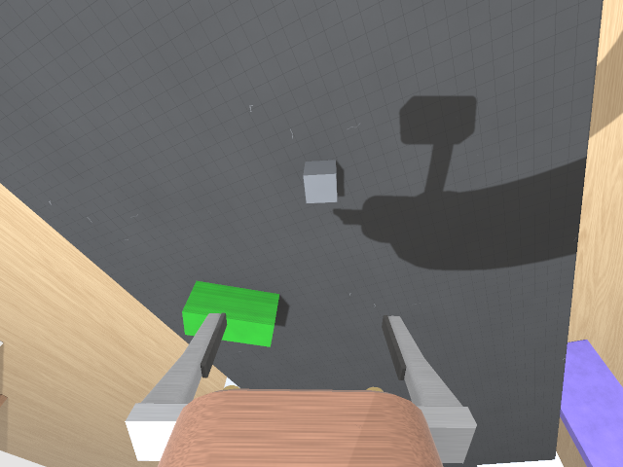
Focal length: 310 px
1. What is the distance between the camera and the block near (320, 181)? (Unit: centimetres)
26.8 cm
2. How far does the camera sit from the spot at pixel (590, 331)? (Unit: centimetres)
151.7 cm
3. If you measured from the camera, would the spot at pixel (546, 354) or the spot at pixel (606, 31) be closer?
the spot at pixel (546, 354)
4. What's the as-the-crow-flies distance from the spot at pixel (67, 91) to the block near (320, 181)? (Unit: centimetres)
22.7 cm
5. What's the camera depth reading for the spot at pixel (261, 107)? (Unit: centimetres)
26.0 cm
